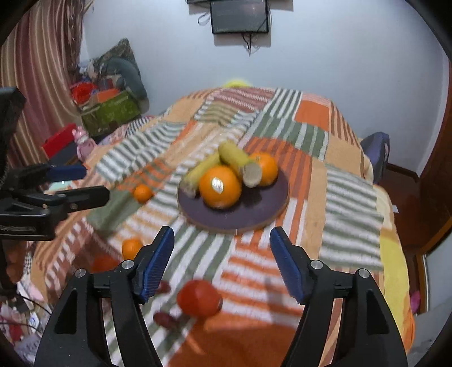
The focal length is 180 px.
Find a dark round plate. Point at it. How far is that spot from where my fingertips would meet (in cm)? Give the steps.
Where the fingertips would meet: pixel (222, 235), depth ≈ 12.9 cm
Dark round plate: pixel (262, 208), depth ≈ 26.7 cm
Forward = object depth - fingertip depth = 26.7 - 12.9 = 13.8 cm
Right of the fingertips ≈ 6.4 cm
Down from the fingertips ≈ -0.3 cm
Distance = √(forward² + right² + down²) = √(13.8² + 6.4² + (-0.3)²) = 15.2 cm
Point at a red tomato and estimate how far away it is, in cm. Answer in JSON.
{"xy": [199, 299], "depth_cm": 14.4}
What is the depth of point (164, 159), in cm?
39.0
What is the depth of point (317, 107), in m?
0.507
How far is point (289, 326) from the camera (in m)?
0.135
